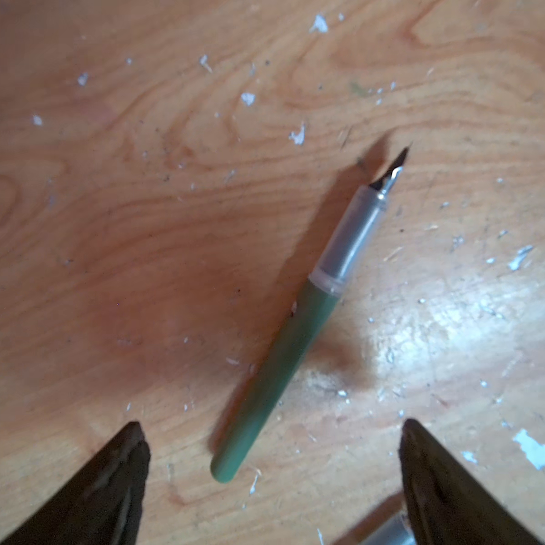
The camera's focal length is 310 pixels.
Query: Does the direction the gripper faces take it within 2 inches of the dark green pen near [297, 339]? (Y/N)
Result: Y
